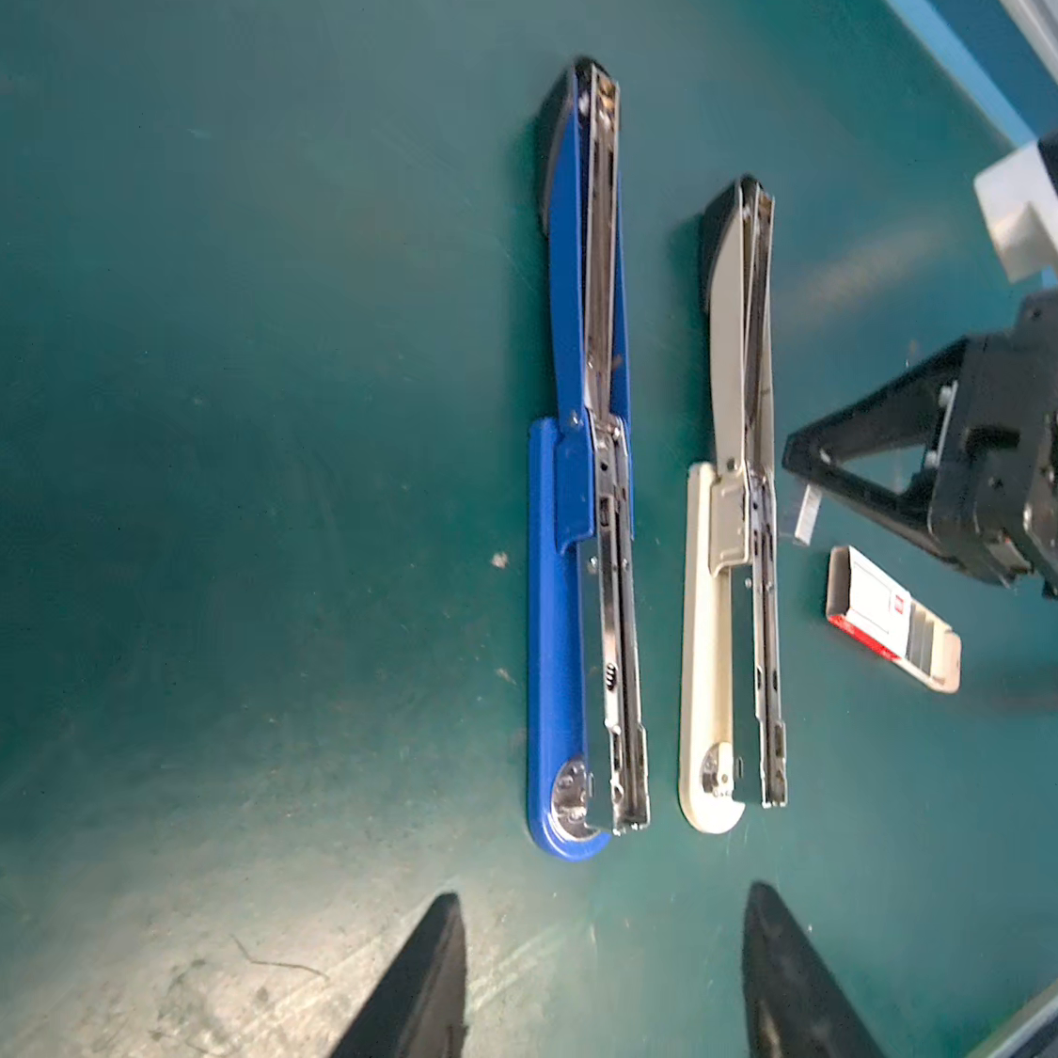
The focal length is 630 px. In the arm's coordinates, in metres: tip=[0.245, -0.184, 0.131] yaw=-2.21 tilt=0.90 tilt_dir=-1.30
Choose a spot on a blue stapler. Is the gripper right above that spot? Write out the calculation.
Blue stapler: at (588, 738)
Where the gripper would land: (349, 803)
Gap right in the image ≈ 0.071 m
Gap up in the image ≈ 0.014 m
Image right, in the arm's axes = (cos(yaw), sin(yaw)) = (cos(-2.21), sin(-2.21)) = (-0.597, -0.803)
Image up, in the arm's axes = (-sin(yaw), cos(yaw)) = (0.803, -0.597)
Move = gap right · image right + gap up · image up = 0.071 · (-0.597, -0.803) + 0.014 · (0.803, -0.597) = (-0.031, -0.065) m
Goal = tip + move = (0.245, -0.184) + (-0.031, -0.065) = (0.214, -0.249) m
Distance to move = √((-0.031)² + (-0.065)²) = 0.072 m
Lined up (within 0.02 m)? 0.072 ≥ 0.02, so no
